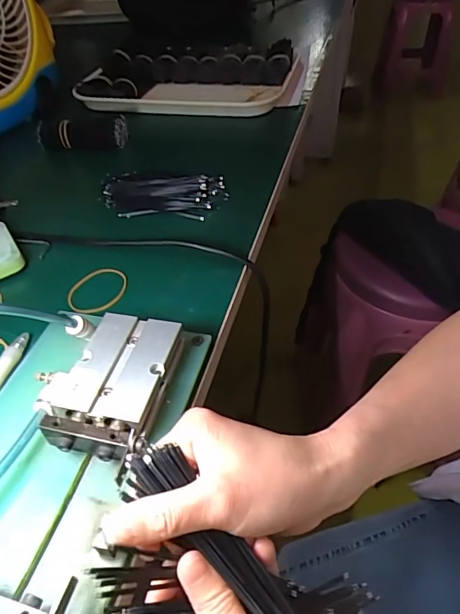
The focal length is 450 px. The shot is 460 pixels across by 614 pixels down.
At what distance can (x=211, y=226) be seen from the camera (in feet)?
1.378

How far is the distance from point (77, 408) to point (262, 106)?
0.462m

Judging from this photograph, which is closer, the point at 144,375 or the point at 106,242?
the point at 144,375

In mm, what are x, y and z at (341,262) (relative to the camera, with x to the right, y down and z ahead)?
(192, -77, 773)

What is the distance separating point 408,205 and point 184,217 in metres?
0.482

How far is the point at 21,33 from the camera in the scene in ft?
1.911

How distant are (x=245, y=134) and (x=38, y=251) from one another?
0.321 meters

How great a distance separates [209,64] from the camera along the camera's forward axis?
0.655 m

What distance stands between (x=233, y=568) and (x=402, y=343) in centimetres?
59.9

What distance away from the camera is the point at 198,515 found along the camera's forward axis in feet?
0.642

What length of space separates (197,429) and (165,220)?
0.248 meters

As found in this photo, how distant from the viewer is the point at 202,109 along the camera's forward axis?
583mm

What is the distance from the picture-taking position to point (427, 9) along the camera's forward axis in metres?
2.162

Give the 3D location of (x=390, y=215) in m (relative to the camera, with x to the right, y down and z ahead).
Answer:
(0.267, -0.152, 0.752)

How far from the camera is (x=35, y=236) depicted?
41.6 cm

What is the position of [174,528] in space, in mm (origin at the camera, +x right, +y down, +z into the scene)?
(-24, 96, 193)

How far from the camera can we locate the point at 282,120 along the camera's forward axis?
591mm

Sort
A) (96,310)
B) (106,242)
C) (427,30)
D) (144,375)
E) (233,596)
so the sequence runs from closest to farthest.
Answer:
(233,596) → (144,375) → (96,310) → (106,242) → (427,30)

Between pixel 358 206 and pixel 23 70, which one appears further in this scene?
pixel 358 206

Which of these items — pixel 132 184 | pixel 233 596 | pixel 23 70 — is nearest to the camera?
pixel 233 596

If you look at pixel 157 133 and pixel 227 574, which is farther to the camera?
pixel 157 133

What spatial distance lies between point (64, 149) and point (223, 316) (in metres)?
0.352

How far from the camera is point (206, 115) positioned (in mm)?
591
